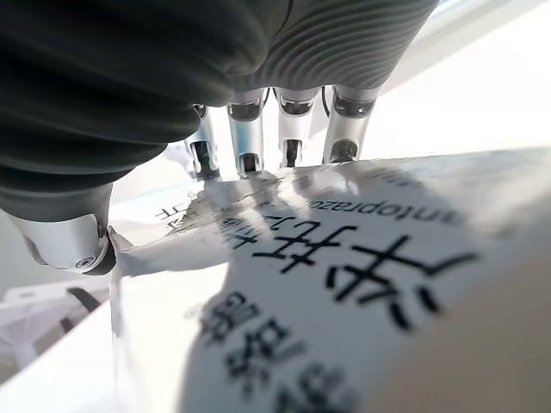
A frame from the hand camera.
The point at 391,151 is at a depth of 725 mm.
